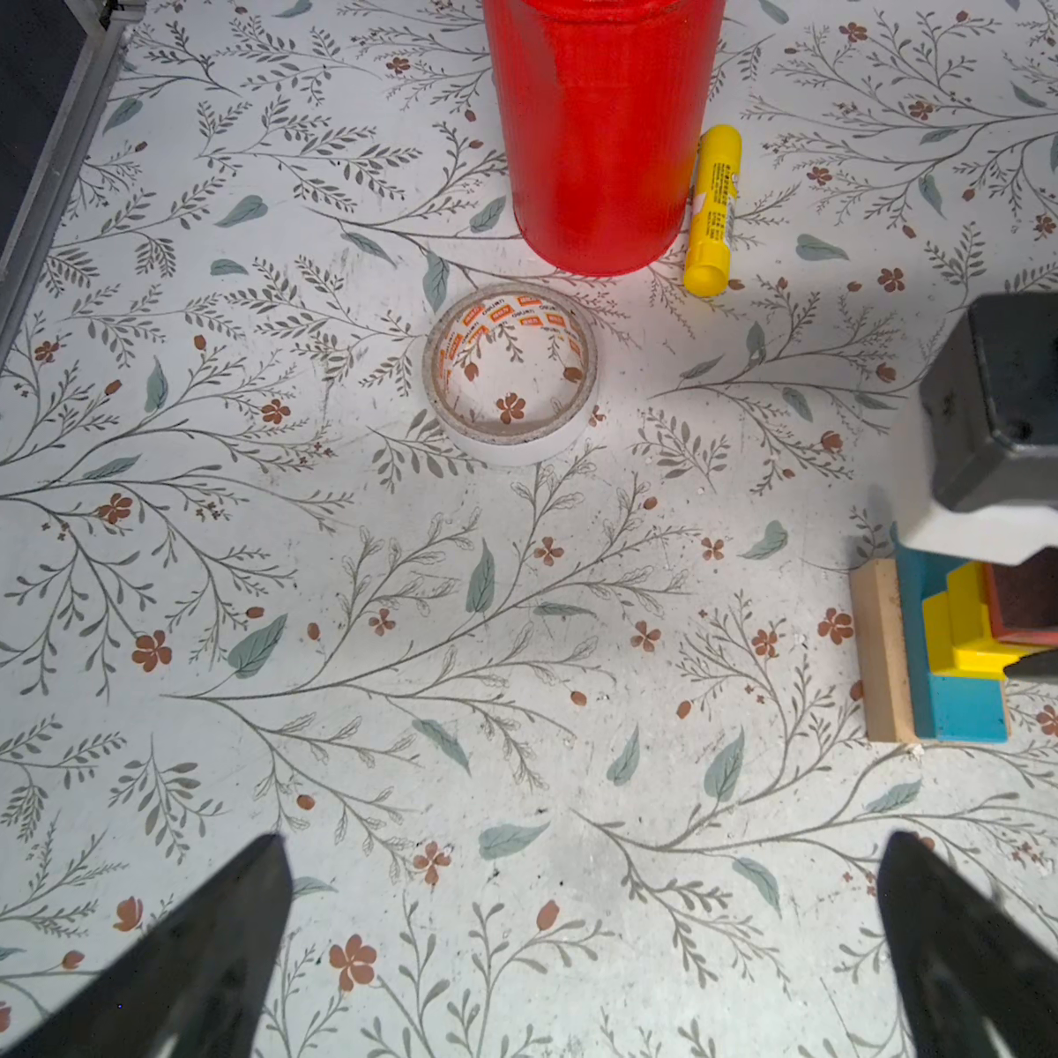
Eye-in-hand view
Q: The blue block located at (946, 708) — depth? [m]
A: By my estimate, the blue block located at (946, 708) is 0.237 metres from the camera.
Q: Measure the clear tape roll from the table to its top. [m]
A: As it sits, the clear tape roll is 0.024 metres tall.
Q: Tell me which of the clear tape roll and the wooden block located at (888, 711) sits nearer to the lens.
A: When the clear tape roll and the wooden block located at (888, 711) are compared by distance to the camera, the closer is the wooden block.
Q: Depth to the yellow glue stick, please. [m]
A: The distance between the lens and the yellow glue stick is 0.328 metres.
